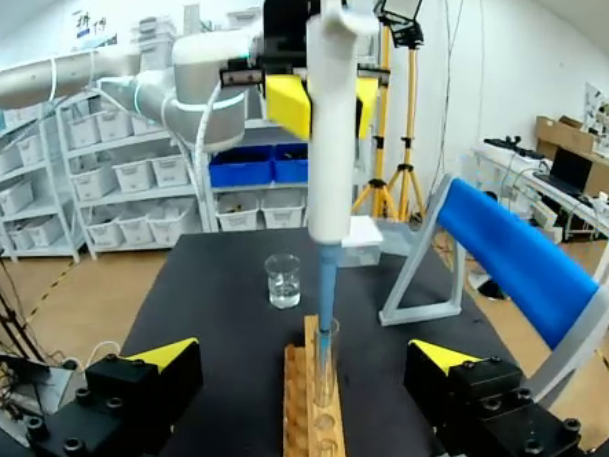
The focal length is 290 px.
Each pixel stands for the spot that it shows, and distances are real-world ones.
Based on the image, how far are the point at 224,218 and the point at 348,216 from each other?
1.957 meters

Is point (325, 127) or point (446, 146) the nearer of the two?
point (325, 127)

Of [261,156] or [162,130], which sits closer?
[162,130]

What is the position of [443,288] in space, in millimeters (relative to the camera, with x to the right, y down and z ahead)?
(297, 125, 561)

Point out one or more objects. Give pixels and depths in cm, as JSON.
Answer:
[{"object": "test tube", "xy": [325, 373], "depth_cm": 24.4}]

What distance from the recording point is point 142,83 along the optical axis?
438mm

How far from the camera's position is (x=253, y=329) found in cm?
48.6

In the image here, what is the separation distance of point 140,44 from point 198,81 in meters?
1.831

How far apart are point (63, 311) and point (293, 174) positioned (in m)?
1.914

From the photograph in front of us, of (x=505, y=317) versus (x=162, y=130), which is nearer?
(x=505, y=317)

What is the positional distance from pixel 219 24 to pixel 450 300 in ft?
7.930

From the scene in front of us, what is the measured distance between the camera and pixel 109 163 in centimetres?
190.4

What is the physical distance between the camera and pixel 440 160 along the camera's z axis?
2452 mm

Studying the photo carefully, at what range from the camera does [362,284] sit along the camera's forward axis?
59.2cm

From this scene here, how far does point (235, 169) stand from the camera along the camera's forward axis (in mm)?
1762

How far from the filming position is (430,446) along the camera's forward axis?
0.270m

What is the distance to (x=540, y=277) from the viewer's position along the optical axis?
0.197 m

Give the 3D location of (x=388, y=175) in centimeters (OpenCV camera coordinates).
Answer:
(74.4, -47.6, 248.4)
